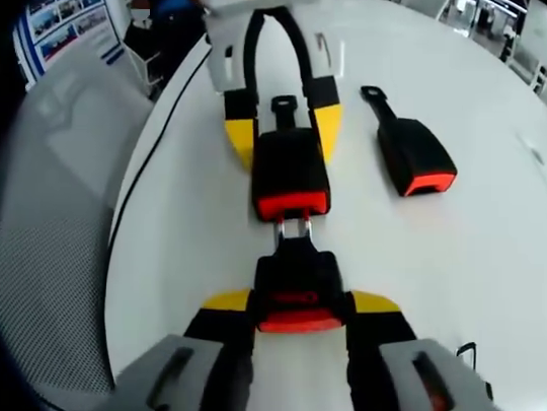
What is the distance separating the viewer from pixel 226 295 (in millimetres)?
99

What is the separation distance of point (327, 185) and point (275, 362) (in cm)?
12.1

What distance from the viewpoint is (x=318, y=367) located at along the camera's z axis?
10.5 centimetres

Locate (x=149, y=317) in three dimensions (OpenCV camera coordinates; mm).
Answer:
(-102, 90, 134)

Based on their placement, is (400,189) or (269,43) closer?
(400,189)

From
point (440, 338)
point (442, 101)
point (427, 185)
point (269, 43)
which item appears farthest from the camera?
point (269, 43)

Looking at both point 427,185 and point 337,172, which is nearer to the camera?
point 427,185

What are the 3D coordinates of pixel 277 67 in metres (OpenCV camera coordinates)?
(0.001, -0.208, 0.276)

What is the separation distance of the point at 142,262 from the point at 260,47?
0.409m

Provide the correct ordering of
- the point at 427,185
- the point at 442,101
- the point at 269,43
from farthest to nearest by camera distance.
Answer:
the point at 269,43 > the point at 442,101 > the point at 427,185

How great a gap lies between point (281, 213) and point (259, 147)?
5.3 cm

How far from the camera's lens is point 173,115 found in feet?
0.835

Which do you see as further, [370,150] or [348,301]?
[370,150]

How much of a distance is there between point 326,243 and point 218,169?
0.115 meters

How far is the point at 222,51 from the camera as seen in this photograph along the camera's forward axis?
12.1cm

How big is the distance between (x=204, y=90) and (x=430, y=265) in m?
0.341

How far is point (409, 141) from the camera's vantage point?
141 mm

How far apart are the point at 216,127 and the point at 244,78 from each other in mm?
100

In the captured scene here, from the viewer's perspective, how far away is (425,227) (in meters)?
0.135

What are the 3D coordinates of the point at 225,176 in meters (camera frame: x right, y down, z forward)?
(-0.043, -0.026, 0.186)

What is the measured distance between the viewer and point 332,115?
0.469ft

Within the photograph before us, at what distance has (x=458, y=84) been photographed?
22.5 cm

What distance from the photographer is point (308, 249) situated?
12.5 centimetres
